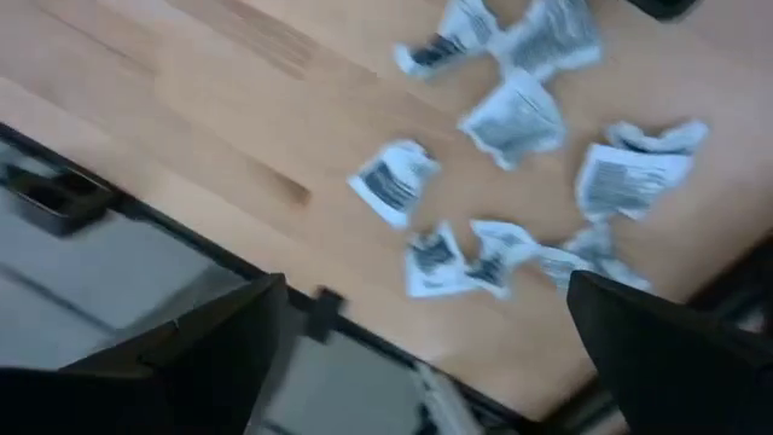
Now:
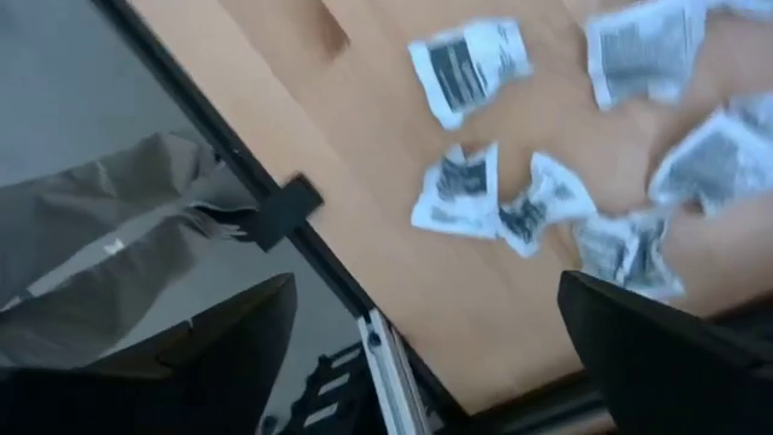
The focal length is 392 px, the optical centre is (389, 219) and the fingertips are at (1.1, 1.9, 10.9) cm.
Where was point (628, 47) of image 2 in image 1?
[495, 130]
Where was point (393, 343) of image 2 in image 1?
[443, 384]
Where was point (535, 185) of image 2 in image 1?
[482, 246]
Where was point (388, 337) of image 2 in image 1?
[437, 380]
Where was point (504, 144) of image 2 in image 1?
[450, 220]
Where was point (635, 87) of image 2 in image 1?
[522, 149]
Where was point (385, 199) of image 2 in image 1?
[388, 285]
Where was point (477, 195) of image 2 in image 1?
[449, 261]
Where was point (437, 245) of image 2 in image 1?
[439, 305]
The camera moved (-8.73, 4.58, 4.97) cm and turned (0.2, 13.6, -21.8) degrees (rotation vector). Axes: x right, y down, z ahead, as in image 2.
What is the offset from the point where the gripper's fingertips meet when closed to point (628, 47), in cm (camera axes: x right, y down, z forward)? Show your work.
Same point in image 1: (495, 130)
Lens distortion: small
With the camera's turn undone = (495, 130) rotated by (-0.2, -13.6, 21.8) degrees = (425, 162)
Parallax in x = 425 − 628 = -203 px
Pixels from centre = 425 − 389 = 36 px
Depth = (focal length × move right − pixels from centre × move ahead) / parallax = (392 × (-8.73) − 36 × 4.97) / (-203) = (-3422.16 − 178.92) / (-203) = -3601.08 / (-203) = 17.7 cm
Right of the camera ≈ 11.0 cm
Down from the camera ≈ -7.9 cm
Offset = (right, down, depth) − fingertips = (11.0, -7.9, 17.7) − (1.1, 1.9, 10.9) = (9.9, -9.8, 6.8) cm
Between the fingers? no
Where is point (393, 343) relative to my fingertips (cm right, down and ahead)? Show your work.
Same point in image 1: (443, 384)
Lens distortion: small
With the camera's turn undone = (443, 384) rotated by (-0.2, -13.6, 21.8) degrees = (285, 379)
Parallax in x = 285 − 393 = -108 px
Pixels from centre = 285 − 389 = -104 px
Depth = (focal length × move right − pixels from centre × move ahead) / parallax = (392 × (-8.73) − (-104) × 4.97) / (-108) = (-3422.16 − (-516.88)) / (-108) = -2905.28 / (-108) = 26.9 cm
Right of the camera = (x − centre x) × depth / focal length = (393 − 389) × 26.9 / 392 = 0.3 cm
Down from the camera = (y − centre y) × depth / focal length = (343 − 219) × 26.9 / 392 = 8.5 cm
Offset = (right, down, depth) − fingertips = (0.3, 8.5, 26.9) − (1.1, 1.9, 10.9) = (-0.8, 6.6, 16.0) cm
Between the fingers? no
